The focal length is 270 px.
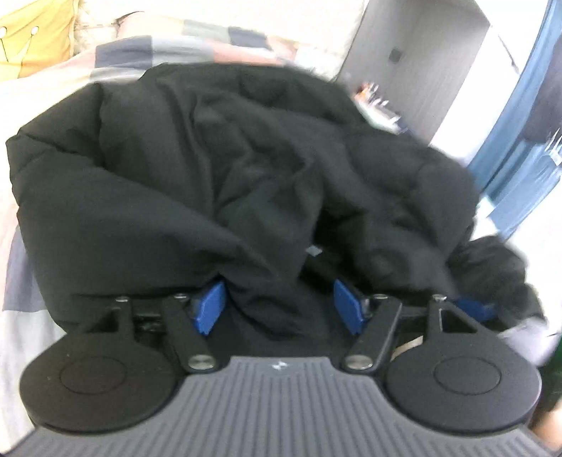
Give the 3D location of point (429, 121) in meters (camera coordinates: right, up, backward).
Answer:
(0.759, 0.539, -1.128)

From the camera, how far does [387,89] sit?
1.19m

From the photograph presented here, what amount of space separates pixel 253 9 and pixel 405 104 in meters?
0.96

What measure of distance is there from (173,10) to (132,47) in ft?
1.02

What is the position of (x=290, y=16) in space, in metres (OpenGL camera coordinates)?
(0.037, 0.759, -0.734)

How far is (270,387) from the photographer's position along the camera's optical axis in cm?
5.4

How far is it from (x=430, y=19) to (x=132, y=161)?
157.0 centimetres

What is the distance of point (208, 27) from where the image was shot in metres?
0.62

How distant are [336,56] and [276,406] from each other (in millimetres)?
1183

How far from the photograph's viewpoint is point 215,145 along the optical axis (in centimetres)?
17.4

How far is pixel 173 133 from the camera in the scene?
148mm

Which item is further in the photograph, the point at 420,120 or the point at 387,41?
the point at 420,120

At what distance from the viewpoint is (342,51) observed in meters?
0.92

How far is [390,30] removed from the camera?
919mm

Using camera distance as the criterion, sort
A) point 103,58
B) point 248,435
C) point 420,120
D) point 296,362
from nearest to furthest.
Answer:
point 248,435 → point 296,362 → point 103,58 → point 420,120

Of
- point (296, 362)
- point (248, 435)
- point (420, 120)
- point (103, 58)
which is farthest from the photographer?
point (420, 120)

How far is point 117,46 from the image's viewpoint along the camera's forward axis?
424 millimetres

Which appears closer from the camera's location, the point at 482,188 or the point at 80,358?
the point at 80,358

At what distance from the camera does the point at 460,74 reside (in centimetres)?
89.7

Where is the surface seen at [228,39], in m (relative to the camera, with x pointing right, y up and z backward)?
(-0.156, 0.563, -0.642)

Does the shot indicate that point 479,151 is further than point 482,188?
No

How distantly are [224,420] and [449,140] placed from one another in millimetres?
1377

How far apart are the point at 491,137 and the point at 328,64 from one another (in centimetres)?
116.1
